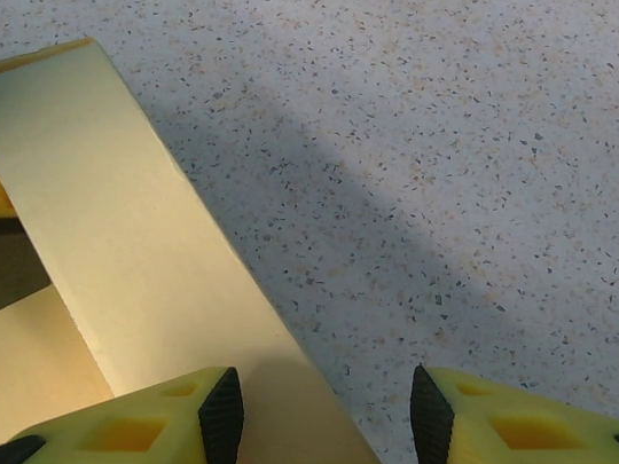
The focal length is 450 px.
Could you estimate how far the yellow panel @ (120, 254) is from the camera in meters?
Answer: Close to 0.108 m.
From the camera's point of view, is point (493, 150) more than 0.14 m away?
Answer: Yes
What distance is point (580, 384) from the camera at in meters?
Answer: The depth is 0.190 m.
